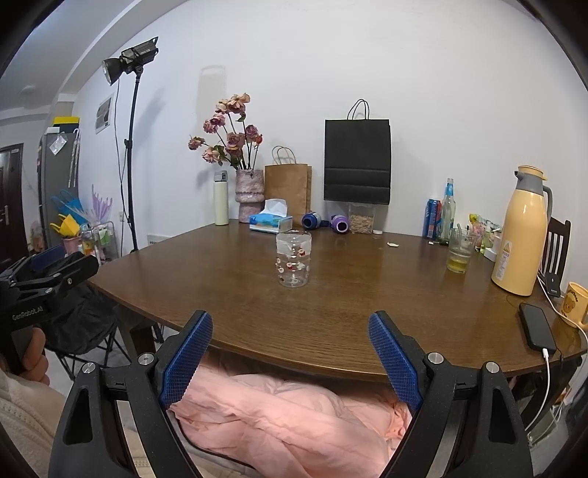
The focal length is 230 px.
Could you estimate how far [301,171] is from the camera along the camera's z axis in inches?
36.35

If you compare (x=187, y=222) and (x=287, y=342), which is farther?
(x=187, y=222)

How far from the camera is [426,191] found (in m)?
0.819

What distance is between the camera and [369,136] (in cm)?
72.6

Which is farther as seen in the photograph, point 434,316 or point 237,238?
point 237,238

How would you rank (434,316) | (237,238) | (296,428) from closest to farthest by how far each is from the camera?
(296,428)
(434,316)
(237,238)

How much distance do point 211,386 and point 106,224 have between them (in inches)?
78.99

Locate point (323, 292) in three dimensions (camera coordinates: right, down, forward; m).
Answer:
(0.062, 0.078, 0.407)

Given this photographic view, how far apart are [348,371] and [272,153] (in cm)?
97.6

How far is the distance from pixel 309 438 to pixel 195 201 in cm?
126.8

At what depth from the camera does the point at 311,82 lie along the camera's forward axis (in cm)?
82.5

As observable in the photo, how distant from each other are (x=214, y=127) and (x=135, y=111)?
104.3 centimetres

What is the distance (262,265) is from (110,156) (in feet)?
6.423

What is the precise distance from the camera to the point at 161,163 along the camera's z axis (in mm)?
1211

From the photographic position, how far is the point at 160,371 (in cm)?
6.1

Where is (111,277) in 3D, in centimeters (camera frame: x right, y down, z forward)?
(-42.7, 6.5, 41.1)

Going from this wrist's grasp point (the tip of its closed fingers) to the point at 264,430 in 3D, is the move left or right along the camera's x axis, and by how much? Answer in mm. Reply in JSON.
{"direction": "left", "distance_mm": 33}

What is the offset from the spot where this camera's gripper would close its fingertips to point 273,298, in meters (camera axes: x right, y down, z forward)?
(-0.030, 0.047, 0.255)

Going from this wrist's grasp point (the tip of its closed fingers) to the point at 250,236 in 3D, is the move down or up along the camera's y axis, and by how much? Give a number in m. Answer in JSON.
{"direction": "up", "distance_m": 0.085}

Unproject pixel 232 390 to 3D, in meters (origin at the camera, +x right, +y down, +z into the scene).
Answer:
(-0.074, 0.179, 0.240)

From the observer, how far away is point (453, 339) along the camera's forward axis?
250mm

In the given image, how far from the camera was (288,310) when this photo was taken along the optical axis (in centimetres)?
34.7

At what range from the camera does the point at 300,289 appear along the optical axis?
416 millimetres

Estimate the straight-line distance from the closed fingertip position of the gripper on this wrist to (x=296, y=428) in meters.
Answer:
0.172

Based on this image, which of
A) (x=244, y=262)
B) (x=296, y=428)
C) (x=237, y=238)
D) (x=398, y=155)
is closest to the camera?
(x=296, y=428)

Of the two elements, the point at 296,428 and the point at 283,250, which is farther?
the point at 283,250

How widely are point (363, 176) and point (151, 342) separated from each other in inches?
36.07
